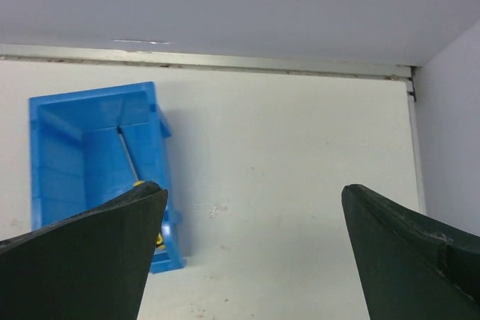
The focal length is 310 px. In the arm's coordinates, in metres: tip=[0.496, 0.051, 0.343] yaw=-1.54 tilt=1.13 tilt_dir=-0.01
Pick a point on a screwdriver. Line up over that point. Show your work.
Screwdriver: pixel (119, 131)
Spot straight below the gripper: (237, 215)
Error right in the picture ≈ -0.185 m
Error up in the picture ≈ 0.128 m
Picture right, in the arm's axes = (cos(yaw), sin(yaw)) = (cos(-1.54), sin(-1.54)) = (0.031, -1.000)
Picture up, in the arm's axes = (-sin(yaw), cos(yaw)) = (1.000, 0.031)
Move = error right * picture right + error up * picture up = -0.185 * (0.031, -1.000) + 0.128 * (1.000, 0.031) = (0.122, 0.189) m
Target = tip + move = (0.496, 0.051) + (0.122, 0.189) = (0.618, 0.240) m
Distance to move = sqrt(0.122^2 + 0.189^2) = 0.225 m
Already lined up (within 0.02 m)? 0.225 >= 0.02, so no
